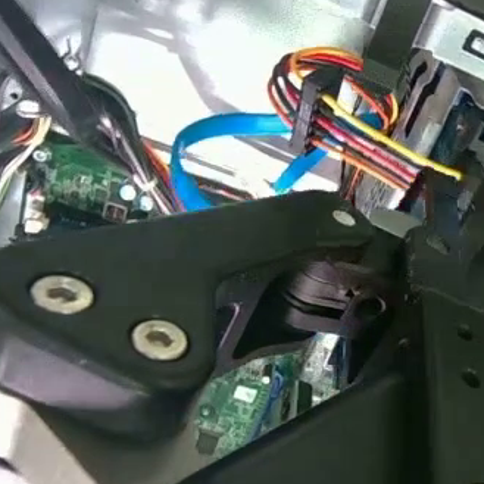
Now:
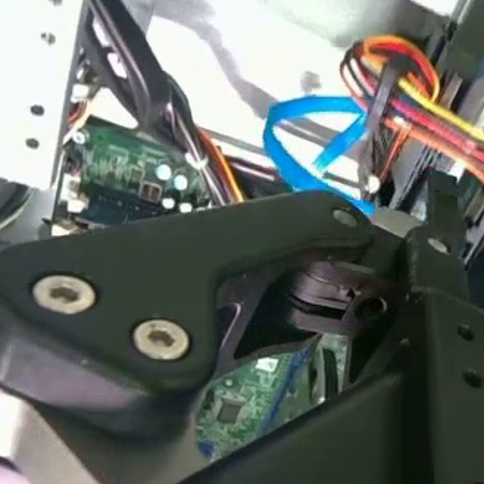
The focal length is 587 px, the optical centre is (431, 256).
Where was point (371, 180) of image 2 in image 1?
hidden
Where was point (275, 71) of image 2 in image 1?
[246, 87]
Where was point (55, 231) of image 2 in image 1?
hidden
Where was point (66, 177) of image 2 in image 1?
[29, 196]
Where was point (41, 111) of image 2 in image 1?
out of view
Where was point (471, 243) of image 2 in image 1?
hidden
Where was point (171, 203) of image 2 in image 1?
hidden
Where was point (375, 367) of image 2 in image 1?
on the gripper
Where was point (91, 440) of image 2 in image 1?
on the gripper
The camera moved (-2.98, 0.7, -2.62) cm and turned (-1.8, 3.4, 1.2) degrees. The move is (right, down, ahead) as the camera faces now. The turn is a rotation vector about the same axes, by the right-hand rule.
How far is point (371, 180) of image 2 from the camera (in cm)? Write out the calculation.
In image 1: hidden, so can't triangulate
Depth ≈ 27.6 cm
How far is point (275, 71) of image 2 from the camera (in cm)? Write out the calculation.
In image 1: (246, 87)
Lens distortion: small
Without the rotation = (246, 87) rotated by (1.8, -3.4, -1.2) degrees = (201, 67)
Parallax in x = 201 - 275 = -74 px
Pixels from centre = 201 - 431 = -230 px
Depth = (focal length · move right - pixels from centre · move ahead) / parallax = (587 · (-2.98) - (-230) · (-2.62)) / (-74) = (-1749.26 - 602.6) / (-74) = -2351.86 / (-74) = 31.8 cm
